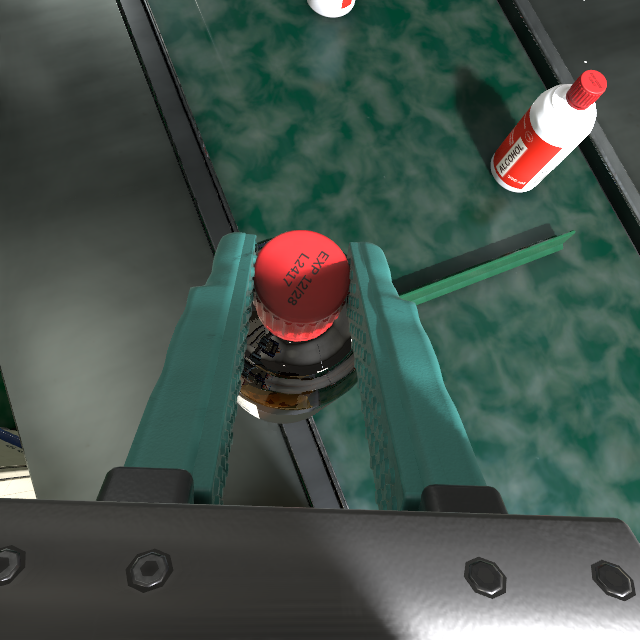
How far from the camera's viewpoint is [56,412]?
0.558 m

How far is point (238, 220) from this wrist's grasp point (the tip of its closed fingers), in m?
0.497

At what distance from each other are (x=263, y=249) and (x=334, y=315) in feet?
0.095

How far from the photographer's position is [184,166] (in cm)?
63.2

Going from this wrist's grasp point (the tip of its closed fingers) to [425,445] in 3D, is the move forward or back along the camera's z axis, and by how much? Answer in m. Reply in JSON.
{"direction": "back", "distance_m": 0.080}

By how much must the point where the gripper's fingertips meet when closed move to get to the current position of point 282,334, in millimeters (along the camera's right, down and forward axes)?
(-6, 24, 1)

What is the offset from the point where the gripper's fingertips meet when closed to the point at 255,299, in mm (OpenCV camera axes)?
(-14, 13, -8)

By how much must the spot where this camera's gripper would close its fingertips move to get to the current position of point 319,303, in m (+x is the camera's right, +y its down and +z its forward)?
(0.006, 0.014, -0.018)

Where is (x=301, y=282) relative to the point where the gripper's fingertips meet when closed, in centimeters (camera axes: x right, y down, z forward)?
(0.1, 0.8, -1.7)

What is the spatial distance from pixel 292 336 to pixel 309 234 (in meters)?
0.034

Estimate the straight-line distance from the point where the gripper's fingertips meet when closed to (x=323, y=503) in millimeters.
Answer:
445

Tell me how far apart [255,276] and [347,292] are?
0.090 ft

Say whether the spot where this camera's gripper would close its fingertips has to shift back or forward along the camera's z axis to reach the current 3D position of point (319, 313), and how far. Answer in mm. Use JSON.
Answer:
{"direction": "back", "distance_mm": 18}

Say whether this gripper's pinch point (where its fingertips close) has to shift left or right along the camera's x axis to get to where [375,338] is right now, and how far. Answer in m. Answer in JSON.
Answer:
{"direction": "right", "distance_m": 0.019}

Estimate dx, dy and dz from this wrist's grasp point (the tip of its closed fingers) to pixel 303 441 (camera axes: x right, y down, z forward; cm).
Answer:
(-1.2, 15.5, 40.1)

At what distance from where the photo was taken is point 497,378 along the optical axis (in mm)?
628

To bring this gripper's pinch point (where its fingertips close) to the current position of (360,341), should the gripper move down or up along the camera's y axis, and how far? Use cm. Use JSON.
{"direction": "down", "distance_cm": 2.5}

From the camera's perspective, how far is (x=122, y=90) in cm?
66.1

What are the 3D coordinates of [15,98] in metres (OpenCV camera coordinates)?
(-0.385, -0.280, 0.643)

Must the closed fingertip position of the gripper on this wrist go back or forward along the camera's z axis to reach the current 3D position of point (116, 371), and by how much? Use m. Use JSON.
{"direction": "forward", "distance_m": 0.408}
